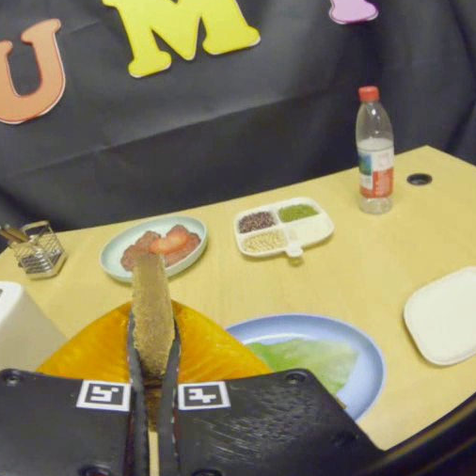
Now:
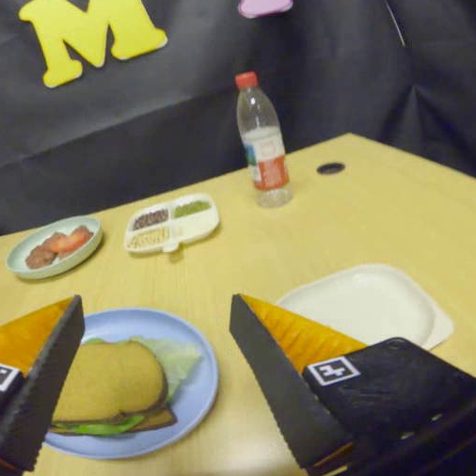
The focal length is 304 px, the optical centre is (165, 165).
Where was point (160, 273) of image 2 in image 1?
[284, 277]
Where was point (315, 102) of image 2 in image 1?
[392, 111]
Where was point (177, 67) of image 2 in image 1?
[269, 66]
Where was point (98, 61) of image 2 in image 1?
[188, 54]
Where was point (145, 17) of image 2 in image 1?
[238, 13]
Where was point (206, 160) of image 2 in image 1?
[295, 162]
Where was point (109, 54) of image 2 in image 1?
[200, 47]
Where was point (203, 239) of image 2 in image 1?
[319, 244]
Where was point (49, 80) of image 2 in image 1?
[135, 70]
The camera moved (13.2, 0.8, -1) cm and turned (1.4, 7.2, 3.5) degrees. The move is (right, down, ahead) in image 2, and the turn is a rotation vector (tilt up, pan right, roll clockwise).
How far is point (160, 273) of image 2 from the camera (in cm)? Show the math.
Same point in image 1: (284, 277)
Lens distortion: too large to triangulate
Estimated depth ≈ 37.8 cm
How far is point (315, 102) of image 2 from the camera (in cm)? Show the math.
Same point in image 1: (392, 111)
Lens distortion: too large to triangulate
Estimated depth ≈ 78.5 cm
